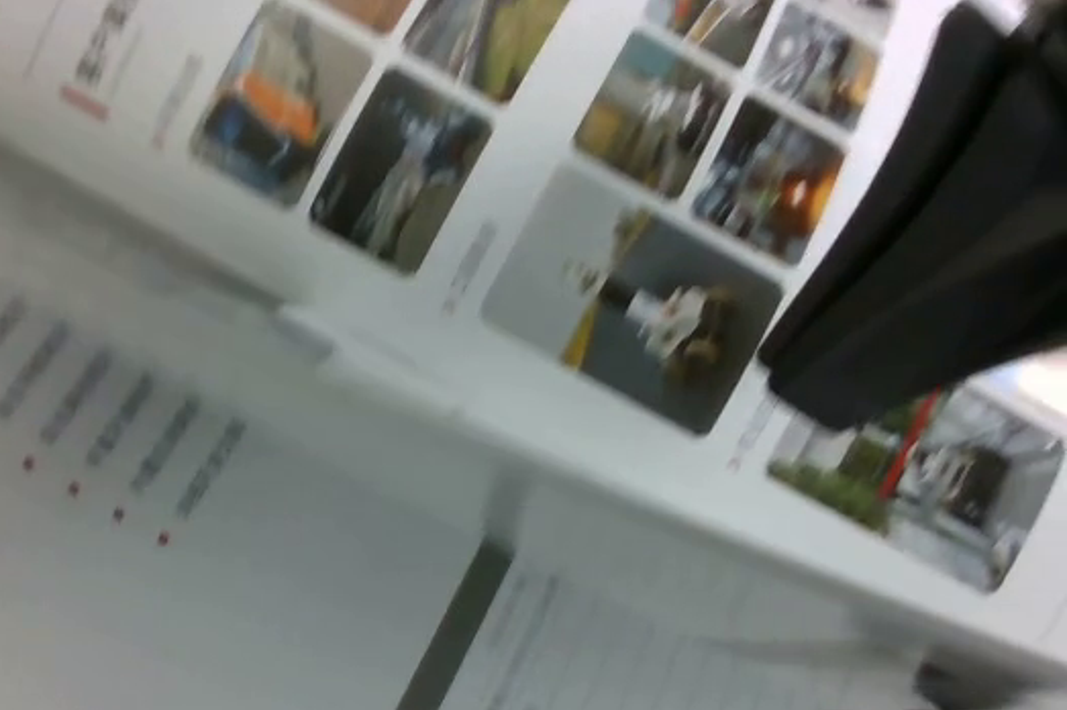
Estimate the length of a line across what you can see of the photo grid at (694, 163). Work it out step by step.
Actual size ≈ 6.1 cm
Edge pixels: (589, 108), (816, 228)
Size in the image = √((816 − 589)² + (228 − 108)²) = 257 px
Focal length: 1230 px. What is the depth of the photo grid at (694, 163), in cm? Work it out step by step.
Depth = focal length × actual size ÷ size in the image = 1230 × 6.1 ÷ 257 = 29.2 cm
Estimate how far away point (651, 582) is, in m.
0.27
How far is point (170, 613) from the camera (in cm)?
24.9
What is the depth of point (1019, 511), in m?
0.28
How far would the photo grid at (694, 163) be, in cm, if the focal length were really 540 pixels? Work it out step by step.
Depth = focal length × actual size ÷ size in the image = 540 × 6.1 ÷ 257 = 12.8 cm
